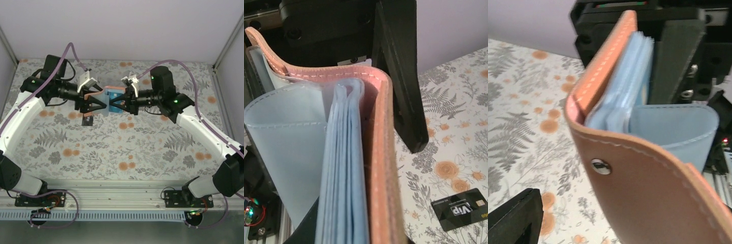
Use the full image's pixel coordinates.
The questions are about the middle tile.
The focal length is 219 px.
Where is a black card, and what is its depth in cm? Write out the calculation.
Location: (462, 209)
Edges: (436, 217), (486, 201)
Apparent size = sqrt((486 - 436)**2 + (217 - 201)**2) = 52 px
Real size ~ 8.5 cm
Depth = focal length * real size / apparent size = 219 * 8.5 / 52 = 35.8 cm
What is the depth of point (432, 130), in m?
0.51
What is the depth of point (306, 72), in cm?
8.9
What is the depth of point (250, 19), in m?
0.12
